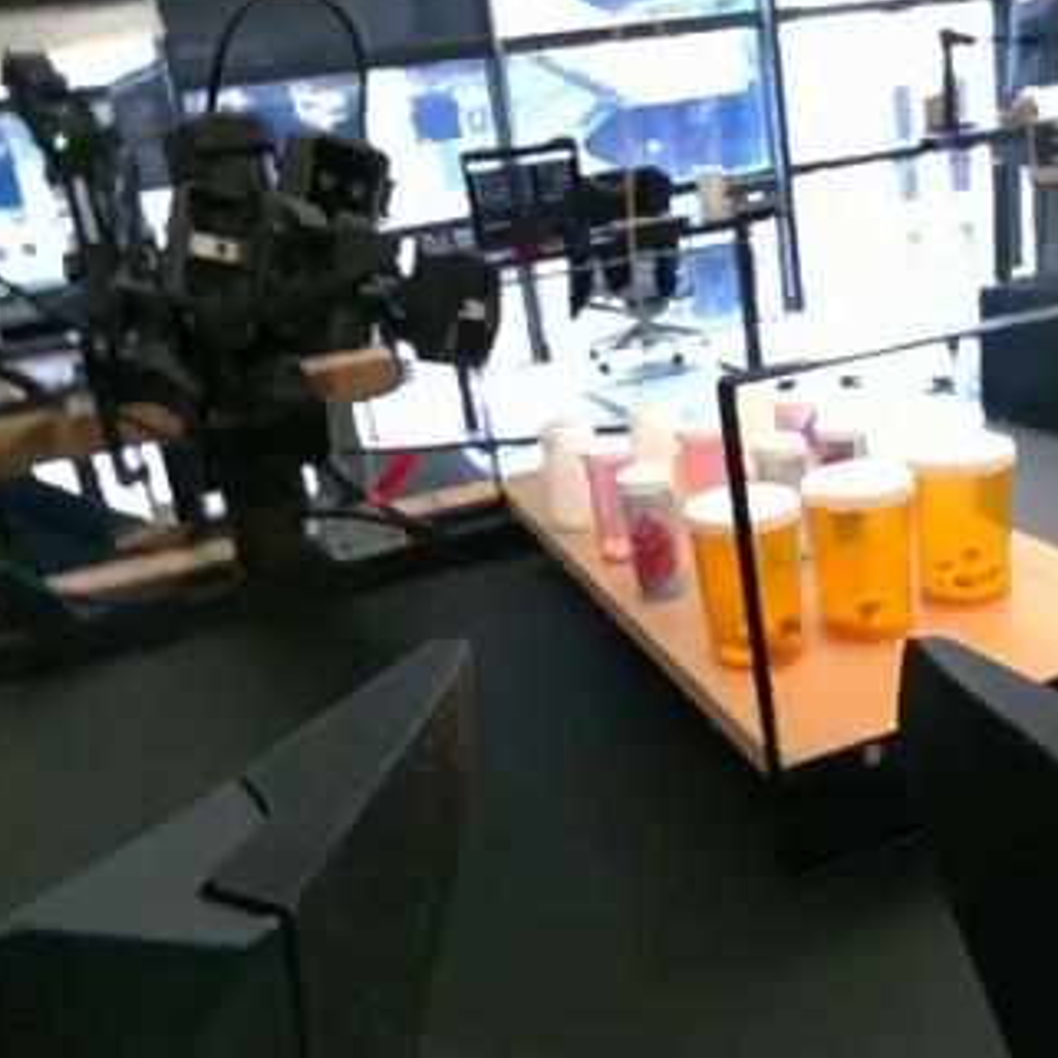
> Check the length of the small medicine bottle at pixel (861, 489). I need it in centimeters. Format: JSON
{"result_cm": 7.5}
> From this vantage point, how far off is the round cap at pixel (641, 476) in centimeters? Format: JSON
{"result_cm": 54.8}
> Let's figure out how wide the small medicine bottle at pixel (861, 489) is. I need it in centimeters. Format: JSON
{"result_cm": 4.0}
